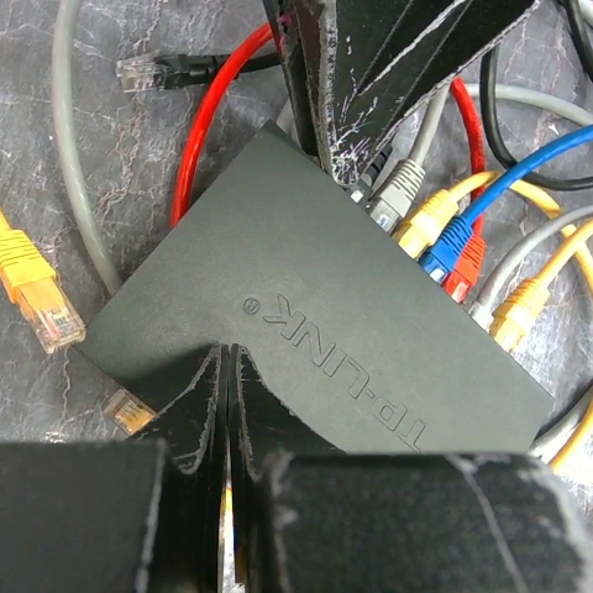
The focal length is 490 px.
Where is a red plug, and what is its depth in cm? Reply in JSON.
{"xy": [465, 277], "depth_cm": 19.4}
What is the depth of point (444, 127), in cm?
22.0
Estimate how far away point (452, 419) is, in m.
0.18
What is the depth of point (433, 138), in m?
0.20
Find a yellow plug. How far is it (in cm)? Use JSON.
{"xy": [27, 277], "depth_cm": 14.8}
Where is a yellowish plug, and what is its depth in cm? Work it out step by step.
Position in the image: (517, 314)
Edges: (505, 300), (532, 325)
Apparent size = √((532 - 505)² + (325 - 300)²) = 37 px
Real size ≈ 1.4 cm
Distance from the camera = focal length × real size / apparent size = 490 × 1.4 / 37 = 18.5 cm
